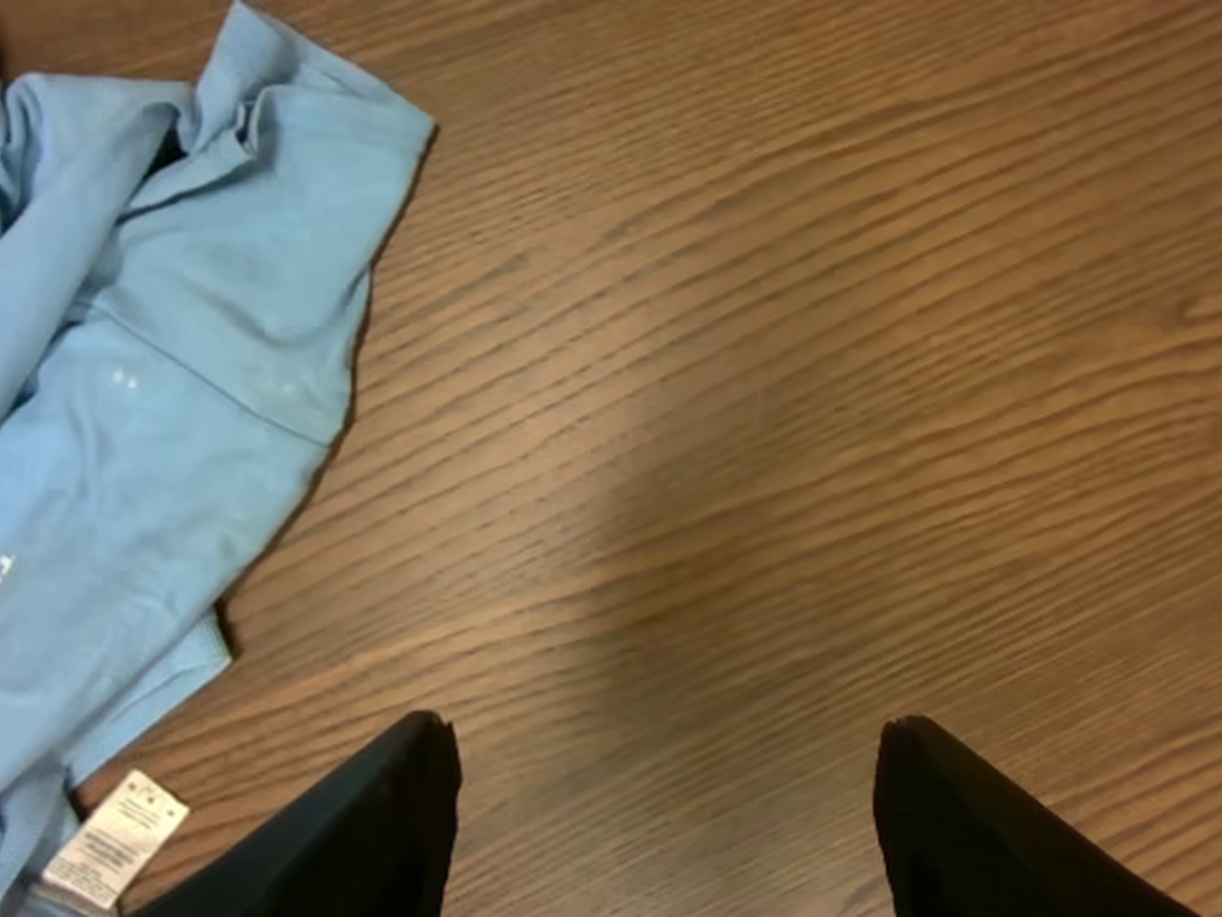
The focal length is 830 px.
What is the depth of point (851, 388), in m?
0.332
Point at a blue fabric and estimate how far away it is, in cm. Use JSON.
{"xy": [115, 296], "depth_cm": 30.0}
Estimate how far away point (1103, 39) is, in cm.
34.1
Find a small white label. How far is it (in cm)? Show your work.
Pixel: (115, 844)
Edges: (82, 826), (139, 869)
Apparent size = √((139 − 82)² + (869 − 826)²) = 71 px
Physical size ≈ 2.7 cm
Distance = focal length × physical size / apparent size = 830 × 2.7 / 71 = 31.6 cm
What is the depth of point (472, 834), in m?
0.320
